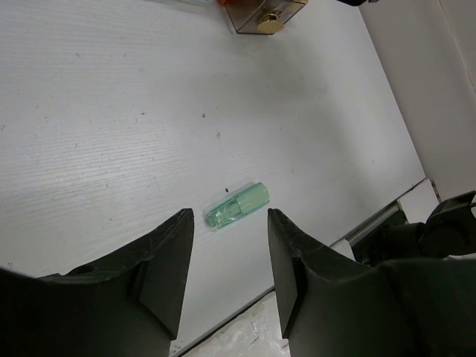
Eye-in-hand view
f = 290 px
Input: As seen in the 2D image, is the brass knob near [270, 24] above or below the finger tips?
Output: above
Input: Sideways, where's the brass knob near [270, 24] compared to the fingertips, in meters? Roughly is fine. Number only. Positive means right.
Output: +0.05
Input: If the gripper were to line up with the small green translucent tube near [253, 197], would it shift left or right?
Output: right
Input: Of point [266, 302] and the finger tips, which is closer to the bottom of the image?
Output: point [266, 302]
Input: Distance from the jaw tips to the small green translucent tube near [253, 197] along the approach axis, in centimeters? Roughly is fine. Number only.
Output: 11
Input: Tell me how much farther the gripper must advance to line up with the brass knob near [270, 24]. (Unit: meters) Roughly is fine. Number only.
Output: 0.33
